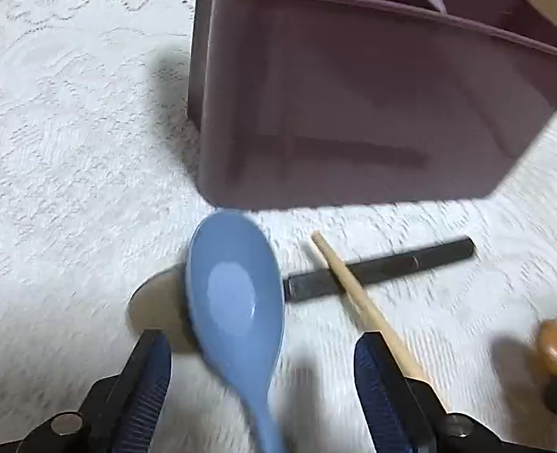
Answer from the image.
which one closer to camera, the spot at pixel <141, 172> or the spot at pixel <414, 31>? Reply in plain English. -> The spot at pixel <414, 31>, I think.
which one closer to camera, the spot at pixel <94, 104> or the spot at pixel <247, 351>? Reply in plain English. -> The spot at pixel <247, 351>, I think.
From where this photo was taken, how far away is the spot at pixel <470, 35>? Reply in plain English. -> It's 135 mm away.
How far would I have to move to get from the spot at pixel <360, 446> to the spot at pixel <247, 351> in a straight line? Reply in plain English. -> About 55 mm, straight-line.
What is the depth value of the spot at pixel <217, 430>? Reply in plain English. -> 136 mm.
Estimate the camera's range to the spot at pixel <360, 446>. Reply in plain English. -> Estimated at 142 mm.
